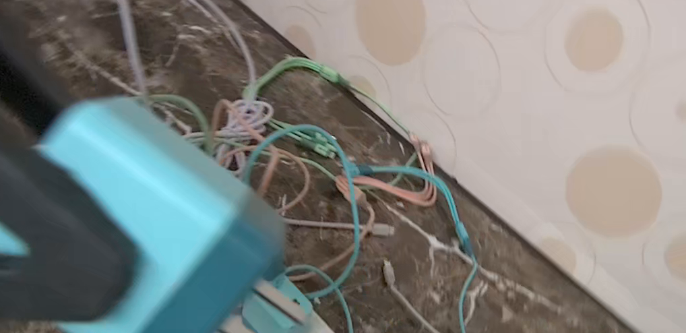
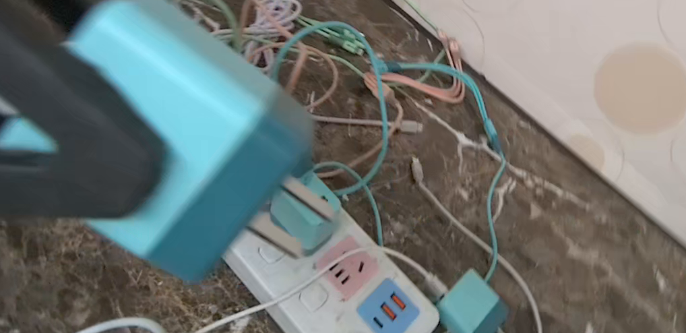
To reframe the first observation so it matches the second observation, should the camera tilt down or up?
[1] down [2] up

[1] down

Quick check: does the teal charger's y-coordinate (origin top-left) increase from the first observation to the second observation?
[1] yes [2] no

[2] no

